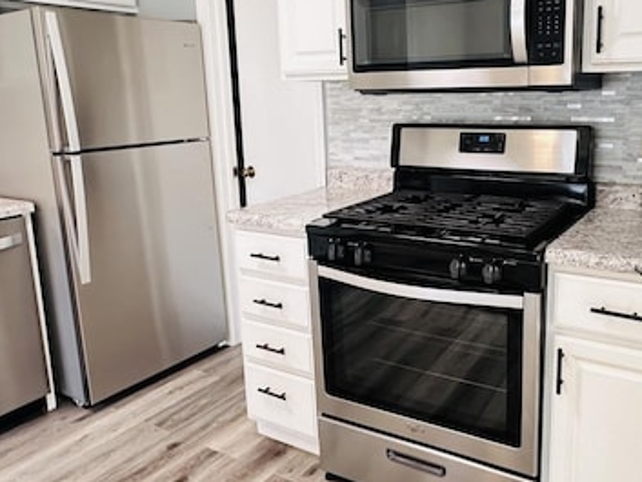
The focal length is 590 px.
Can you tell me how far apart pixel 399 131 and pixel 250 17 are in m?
1.18

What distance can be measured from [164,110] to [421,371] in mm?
1810

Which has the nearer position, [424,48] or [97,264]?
[424,48]

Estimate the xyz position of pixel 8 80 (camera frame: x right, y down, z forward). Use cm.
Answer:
(-130, -69, 264)

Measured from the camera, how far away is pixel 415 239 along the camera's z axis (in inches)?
67.4

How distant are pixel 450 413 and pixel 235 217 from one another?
107cm

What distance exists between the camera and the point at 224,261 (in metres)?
3.32

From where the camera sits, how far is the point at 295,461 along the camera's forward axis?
2380 millimetres

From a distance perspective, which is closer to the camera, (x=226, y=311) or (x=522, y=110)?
(x=522, y=110)

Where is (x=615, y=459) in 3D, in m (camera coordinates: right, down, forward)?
(0.82, 0.60, 1.58)

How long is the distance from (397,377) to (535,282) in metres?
0.61

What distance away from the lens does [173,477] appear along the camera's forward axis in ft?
7.77

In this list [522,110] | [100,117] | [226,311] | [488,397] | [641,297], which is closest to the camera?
[641,297]

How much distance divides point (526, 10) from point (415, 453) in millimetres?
1431

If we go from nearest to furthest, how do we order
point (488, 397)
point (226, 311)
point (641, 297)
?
point (641, 297) → point (488, 397) → point (226, 311)

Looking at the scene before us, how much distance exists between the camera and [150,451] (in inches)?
100

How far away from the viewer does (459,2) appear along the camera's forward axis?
1.77 metres

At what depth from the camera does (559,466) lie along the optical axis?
168 cm

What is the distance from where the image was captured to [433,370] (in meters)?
1.83

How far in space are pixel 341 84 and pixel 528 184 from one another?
1007 millimetres

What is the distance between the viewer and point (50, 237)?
107 inches

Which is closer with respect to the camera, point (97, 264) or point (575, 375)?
point (575, 375)

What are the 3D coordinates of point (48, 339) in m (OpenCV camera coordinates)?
(-1.21, 0.43, 2.89)
